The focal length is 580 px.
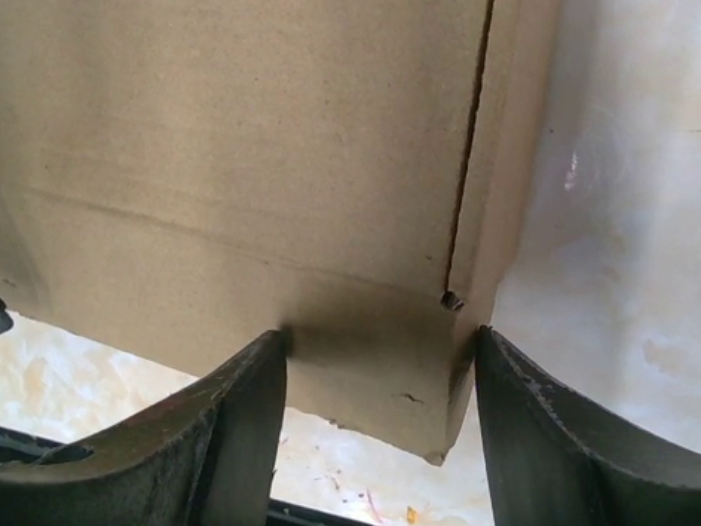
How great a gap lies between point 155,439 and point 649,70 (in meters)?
0.14

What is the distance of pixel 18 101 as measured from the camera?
0.17m

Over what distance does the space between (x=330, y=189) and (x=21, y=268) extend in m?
0.12

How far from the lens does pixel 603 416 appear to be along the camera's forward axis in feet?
0.29

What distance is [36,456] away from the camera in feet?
0.96

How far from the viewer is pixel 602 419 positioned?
0.09 meters

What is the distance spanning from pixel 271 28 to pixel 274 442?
0.09m

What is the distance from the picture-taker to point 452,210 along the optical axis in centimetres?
11.7

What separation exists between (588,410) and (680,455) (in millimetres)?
19

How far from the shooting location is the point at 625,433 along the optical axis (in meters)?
0.08

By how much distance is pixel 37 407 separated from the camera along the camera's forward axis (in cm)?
28.2

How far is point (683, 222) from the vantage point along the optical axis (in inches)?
5.53

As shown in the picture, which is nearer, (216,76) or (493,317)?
(216,76)

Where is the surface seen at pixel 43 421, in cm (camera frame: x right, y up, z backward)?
(-14.3, -7.4, -28.2)

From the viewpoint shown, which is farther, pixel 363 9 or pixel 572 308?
pixel 572 308

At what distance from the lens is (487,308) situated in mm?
155

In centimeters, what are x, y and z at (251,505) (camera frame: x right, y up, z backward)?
(-1.8, -4.5, -10.9)

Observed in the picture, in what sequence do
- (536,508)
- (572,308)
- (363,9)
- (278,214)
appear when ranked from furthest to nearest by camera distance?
(572,308) > (278,214) > (363,9) > (536,508)

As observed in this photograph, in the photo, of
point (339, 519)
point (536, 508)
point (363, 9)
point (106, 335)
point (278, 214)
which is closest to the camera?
point (536, 508)

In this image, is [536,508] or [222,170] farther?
[222,170]

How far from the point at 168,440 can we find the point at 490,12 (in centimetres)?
8.9

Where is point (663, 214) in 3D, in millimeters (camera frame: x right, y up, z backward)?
(80, 12, -142)

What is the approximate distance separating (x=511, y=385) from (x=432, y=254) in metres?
0.03
